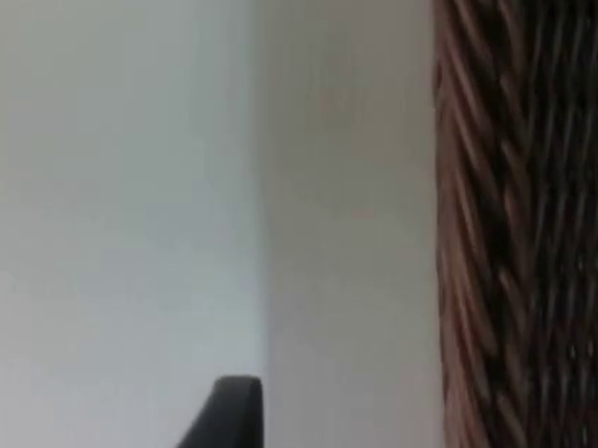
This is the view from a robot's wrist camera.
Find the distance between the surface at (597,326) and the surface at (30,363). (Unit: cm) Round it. ~15 cm
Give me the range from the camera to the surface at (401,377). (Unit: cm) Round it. ~24 cm
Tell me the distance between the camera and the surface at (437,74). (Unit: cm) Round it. ~23 cm
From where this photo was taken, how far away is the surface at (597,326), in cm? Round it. ~24 cm
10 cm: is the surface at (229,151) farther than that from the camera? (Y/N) Y
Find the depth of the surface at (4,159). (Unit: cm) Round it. ~21 cm
